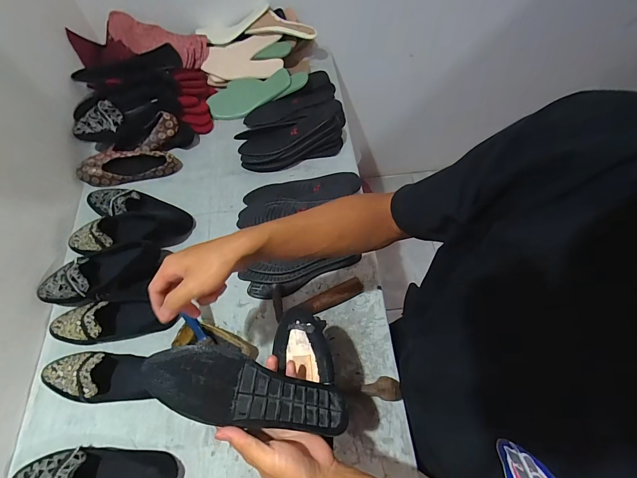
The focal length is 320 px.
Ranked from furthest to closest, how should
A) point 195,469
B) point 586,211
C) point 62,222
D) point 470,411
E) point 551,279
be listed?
point 62,222
point 195,469
point 470,411
point 551,279
point 586,211

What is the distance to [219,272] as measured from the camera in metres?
0.360

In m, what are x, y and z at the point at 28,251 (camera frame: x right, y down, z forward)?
(-0.577, 0.024, 0.641)

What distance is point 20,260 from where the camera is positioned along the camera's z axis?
618 millimetres

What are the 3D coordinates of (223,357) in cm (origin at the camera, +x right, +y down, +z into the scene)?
(-10.9, 13.6, 37.0)

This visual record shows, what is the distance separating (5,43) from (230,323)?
0.722 metres

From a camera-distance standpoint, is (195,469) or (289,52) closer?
(195,469)

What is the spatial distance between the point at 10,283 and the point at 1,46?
18.51 inches

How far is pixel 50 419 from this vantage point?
574mm

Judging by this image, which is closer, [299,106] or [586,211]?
[586,211]

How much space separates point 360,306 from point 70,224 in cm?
69.2

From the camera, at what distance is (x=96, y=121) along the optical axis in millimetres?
762

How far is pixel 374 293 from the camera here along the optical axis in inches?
25.93

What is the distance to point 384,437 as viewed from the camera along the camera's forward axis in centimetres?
54.4

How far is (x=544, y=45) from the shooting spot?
1.036m

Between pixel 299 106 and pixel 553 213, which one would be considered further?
pixel 299 106

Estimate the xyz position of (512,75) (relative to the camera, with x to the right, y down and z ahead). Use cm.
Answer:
(67.7, -56.9, 112.1)

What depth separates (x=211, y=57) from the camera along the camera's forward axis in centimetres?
87.8

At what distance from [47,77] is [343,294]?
32.58 inches

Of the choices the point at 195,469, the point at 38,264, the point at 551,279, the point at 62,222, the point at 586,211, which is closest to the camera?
the point at 586,211

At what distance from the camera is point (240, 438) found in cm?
31.5

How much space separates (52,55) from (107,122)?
0.630 ft

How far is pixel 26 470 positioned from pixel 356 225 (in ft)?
2.153
